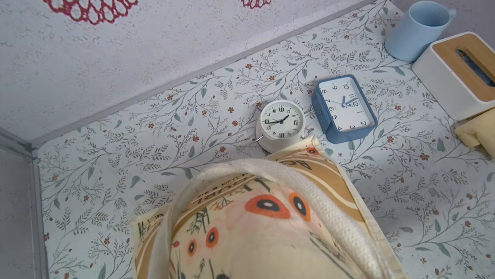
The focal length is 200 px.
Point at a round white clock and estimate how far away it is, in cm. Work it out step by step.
Pixel: (281, 122)
Edges: (256, 135), (303, 113)
Apparent size = sqrt((303 - 256)**2 + (135 - 113)**2) = 52 px
True size ~ 11.2 cm
Depth = focal length * true size / apparent size = 200 * 11.2 / 52 = 43.1 cm
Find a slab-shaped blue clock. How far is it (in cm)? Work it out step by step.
Pixel: (343, 110)
Edges: (326, 80), (357, 139)
Apparent size = sqrt((357 - 326)**2 + (139 - 80)**2) = 67 px
True size ~ 15.2 cm
Depth = focal length * true size / apparent size = 200 * 15.2 / 67 = 45.4 cm
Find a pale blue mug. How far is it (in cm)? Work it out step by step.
Pixel: (427, 18)
Edges: (403, 15), (433, 41)
Apparent size = sqrt((433 - 403)**2 + (41 - 15)**2) = 40 px
True size ~ 9.4 cm
Depth = focal length * true size / apparent size = 200 * 9.4 / 40 = 47.0 cm
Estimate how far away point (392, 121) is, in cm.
47.2
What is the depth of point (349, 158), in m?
0.449
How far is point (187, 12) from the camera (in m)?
0.456
